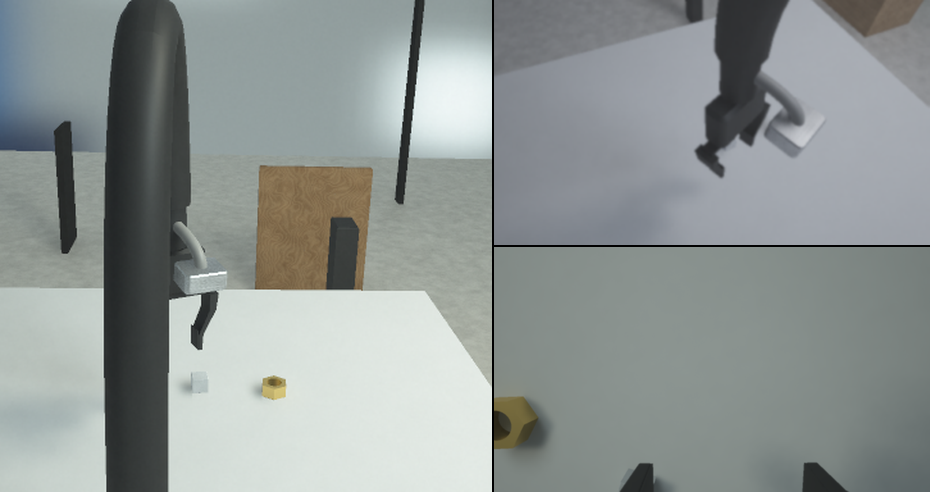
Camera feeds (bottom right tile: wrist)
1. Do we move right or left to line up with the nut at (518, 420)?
Left
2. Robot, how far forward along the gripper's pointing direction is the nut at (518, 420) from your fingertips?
~7.8 cm
